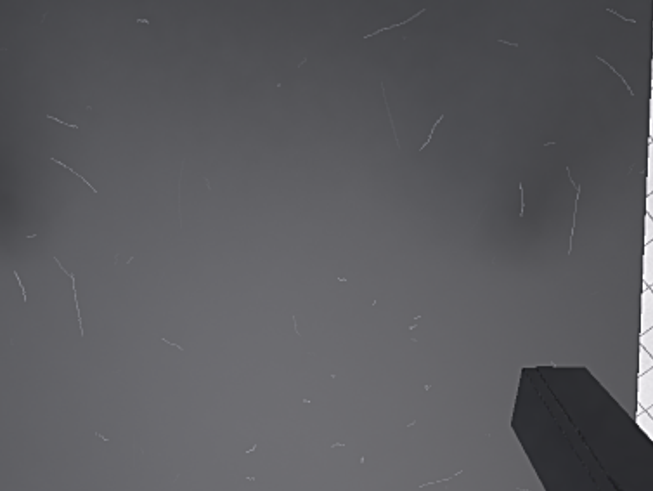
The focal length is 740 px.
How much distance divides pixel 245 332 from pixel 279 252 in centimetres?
1.9

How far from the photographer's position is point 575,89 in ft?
0.464

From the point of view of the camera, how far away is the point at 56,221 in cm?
14.1

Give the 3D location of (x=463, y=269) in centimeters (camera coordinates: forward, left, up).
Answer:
(15.2, -2.8, -0.5)

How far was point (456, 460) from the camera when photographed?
16.9 cm

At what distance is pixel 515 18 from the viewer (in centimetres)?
13.6

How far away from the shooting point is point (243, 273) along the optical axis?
0.487 feet

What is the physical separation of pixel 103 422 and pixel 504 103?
0.349ft

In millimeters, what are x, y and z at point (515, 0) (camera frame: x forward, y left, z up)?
(135, -32, 42)

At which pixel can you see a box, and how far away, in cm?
(205,233), 14.5 cm

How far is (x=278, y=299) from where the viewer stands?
0.151 metres

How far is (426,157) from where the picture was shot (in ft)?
0.470

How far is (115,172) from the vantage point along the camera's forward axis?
0.139 meters
